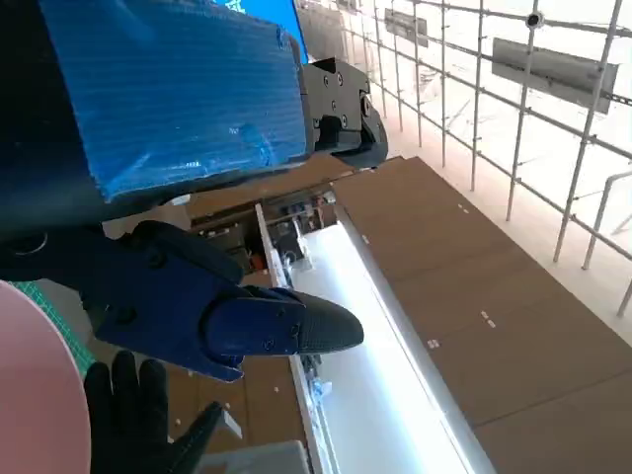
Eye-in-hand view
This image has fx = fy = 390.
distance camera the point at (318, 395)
Roughly 215.8 centimetres
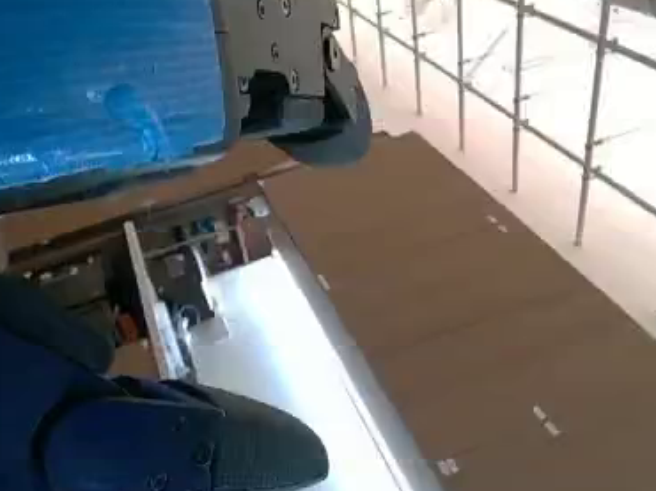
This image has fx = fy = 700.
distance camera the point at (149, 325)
Roughly 280.7 centimetres
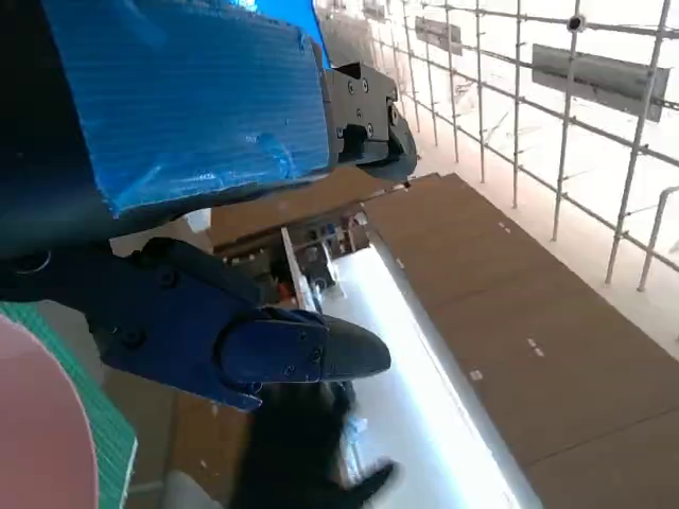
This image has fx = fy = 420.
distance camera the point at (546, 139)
Roughly 326.0 centimetres
